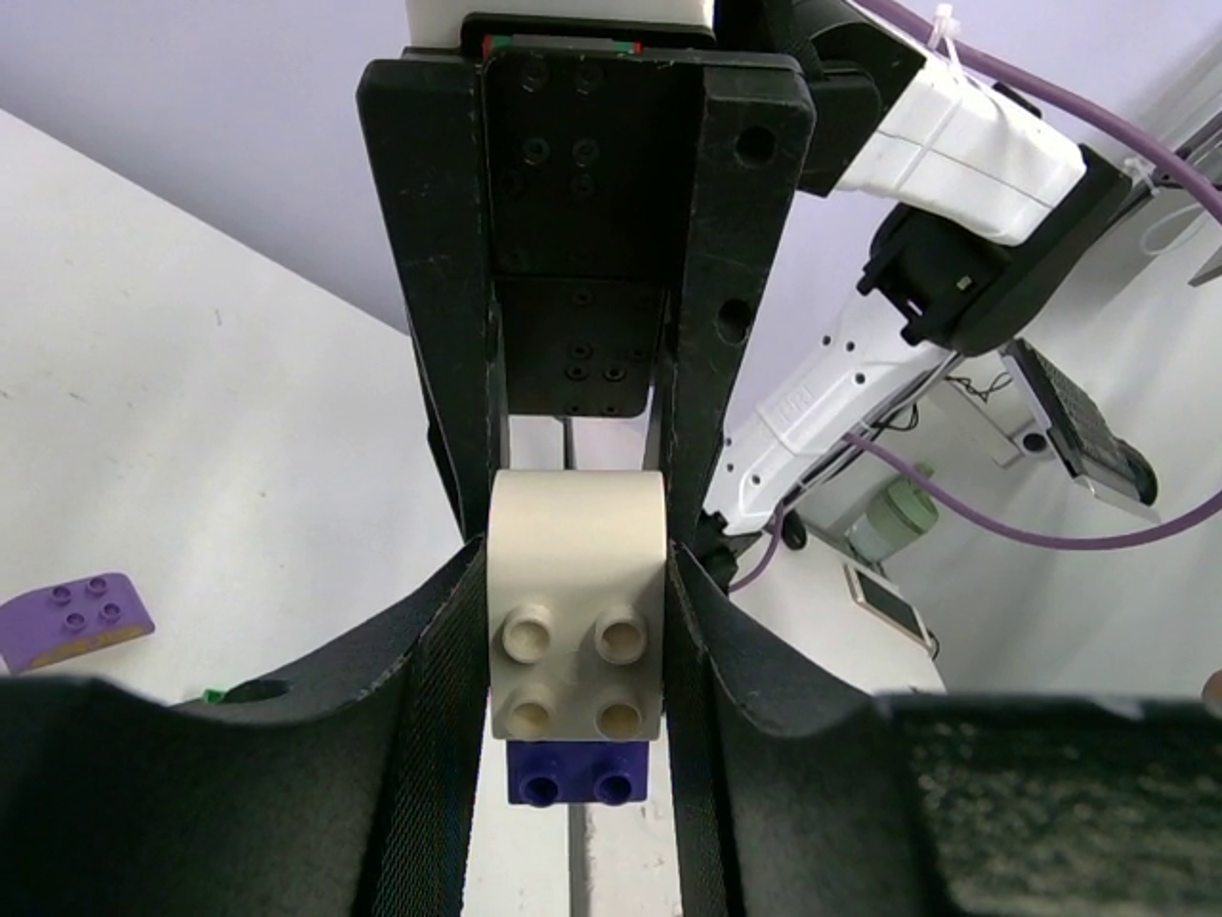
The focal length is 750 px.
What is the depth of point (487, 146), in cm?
14.7
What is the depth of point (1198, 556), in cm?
96.4
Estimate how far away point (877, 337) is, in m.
0.473
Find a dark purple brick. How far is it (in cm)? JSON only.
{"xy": [581, 774], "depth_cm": 14.5}
